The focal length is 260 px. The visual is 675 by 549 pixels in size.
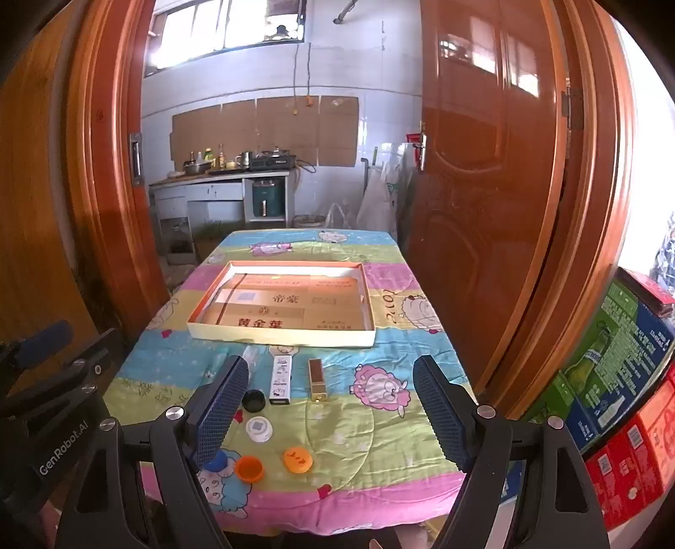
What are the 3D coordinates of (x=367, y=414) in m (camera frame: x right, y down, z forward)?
(0.042, 0.151, 0.288)

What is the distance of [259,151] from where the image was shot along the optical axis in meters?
2.029

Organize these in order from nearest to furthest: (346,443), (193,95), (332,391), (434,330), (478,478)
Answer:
(478,478)
(346,443)
(332,391)
(434,330)
(193,95)

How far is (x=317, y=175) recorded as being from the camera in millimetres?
2156

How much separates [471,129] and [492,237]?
0.363m

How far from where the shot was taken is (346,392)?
31.6 centimetres

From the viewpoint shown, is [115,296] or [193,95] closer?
[115,296]

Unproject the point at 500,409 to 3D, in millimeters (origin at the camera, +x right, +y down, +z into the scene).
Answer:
(488, 349, 582)

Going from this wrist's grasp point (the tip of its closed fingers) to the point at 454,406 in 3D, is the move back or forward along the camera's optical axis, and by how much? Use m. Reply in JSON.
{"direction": "back", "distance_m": 0.054}

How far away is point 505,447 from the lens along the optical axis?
5.3 centimetres

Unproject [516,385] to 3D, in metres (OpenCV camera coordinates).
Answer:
(0.489, 0.257, 0.534)

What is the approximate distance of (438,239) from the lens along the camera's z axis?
96.9 cm

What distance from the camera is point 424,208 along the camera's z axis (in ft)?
3.576

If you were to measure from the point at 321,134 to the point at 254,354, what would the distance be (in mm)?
2164

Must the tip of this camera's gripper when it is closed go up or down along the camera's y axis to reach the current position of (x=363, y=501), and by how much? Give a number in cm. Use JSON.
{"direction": "down", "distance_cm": 17.3}

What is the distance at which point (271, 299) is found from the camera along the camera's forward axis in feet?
1.561

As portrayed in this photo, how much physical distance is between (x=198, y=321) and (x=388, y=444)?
356mm

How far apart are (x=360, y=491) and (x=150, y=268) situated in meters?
0.502

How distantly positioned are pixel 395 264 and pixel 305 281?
24.3 cm

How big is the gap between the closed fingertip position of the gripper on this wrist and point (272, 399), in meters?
0.204

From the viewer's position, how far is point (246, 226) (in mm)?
1930

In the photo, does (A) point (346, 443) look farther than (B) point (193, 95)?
No

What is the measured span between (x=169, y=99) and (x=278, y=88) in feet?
3.769

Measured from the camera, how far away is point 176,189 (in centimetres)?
168.9

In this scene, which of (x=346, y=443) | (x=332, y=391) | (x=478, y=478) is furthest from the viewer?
(x=332, y=391)

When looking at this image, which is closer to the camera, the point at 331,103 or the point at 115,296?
the point at 115,296

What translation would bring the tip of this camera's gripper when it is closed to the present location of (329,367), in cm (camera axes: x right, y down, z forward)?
(-0.6, 7.3, 22.4)
